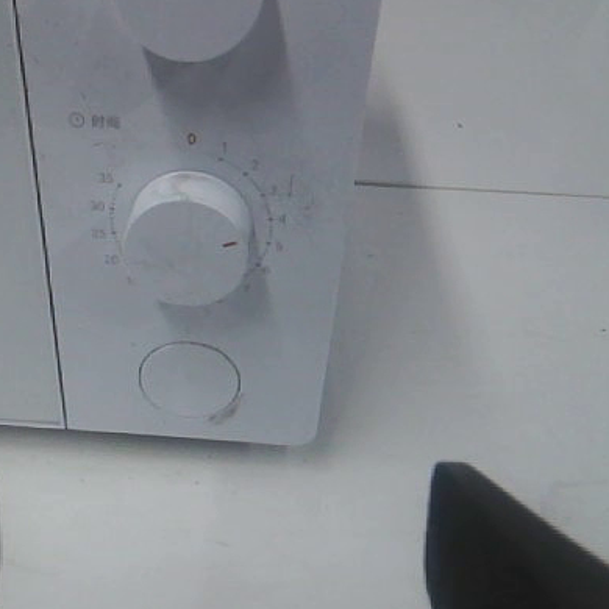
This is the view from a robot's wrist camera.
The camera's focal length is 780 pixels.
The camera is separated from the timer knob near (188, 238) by 22.1 cm.
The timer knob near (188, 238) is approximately 3.6 cm in width.
